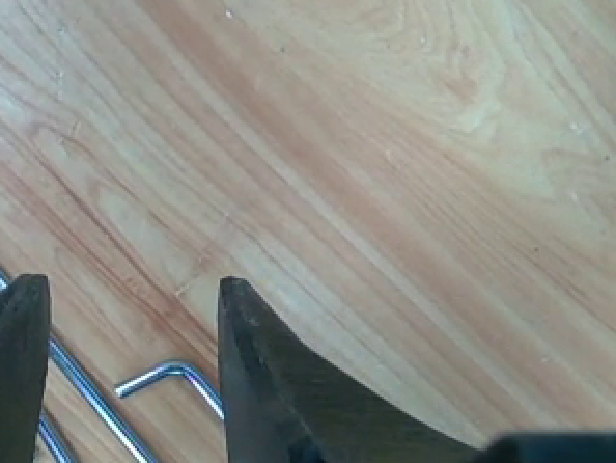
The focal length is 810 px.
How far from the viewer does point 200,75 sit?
0.760 ft

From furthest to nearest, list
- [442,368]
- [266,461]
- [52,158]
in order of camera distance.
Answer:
1. [442,368]
2. [52,158]
3. [266,461]

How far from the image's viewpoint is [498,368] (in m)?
0.25

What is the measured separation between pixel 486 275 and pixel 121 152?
0.11 meters

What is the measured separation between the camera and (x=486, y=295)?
0.815 feet

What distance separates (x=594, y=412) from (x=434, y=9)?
126 mm

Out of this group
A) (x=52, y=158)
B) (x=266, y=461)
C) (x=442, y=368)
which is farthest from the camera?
(x=442, y=368)

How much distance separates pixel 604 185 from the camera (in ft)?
0.83

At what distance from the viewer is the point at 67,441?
231mm

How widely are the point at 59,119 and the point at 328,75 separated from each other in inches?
3.13

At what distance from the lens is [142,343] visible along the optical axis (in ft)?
0.77

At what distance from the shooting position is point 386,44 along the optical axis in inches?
9.44

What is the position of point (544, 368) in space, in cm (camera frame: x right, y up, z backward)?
(6.7, -4.0, -25.2)

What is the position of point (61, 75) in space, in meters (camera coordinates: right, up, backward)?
(-0.071, 0.045, -0.225)

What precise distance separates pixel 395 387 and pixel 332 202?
57 mm

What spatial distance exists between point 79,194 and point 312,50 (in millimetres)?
79

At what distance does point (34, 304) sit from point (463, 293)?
15.0cm

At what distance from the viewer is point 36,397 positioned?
130 mm

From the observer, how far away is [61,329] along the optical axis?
0.23 m

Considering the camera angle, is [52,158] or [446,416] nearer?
[52,158]

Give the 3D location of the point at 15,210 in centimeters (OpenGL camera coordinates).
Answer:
(-8.5, 0.6, -22.5)

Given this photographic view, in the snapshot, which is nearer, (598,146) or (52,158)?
(52,158)

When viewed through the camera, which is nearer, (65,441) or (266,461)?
(266,461)
